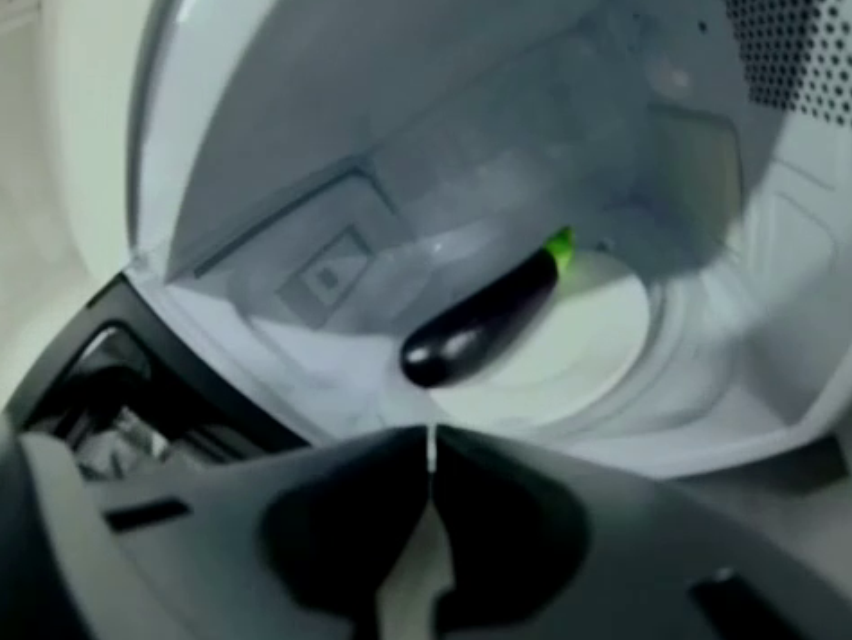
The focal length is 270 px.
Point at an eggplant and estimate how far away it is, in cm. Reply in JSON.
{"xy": [450, 347], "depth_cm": 15.0}
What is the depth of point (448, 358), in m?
0.15
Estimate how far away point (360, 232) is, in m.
0.30
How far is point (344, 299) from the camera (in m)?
0.27
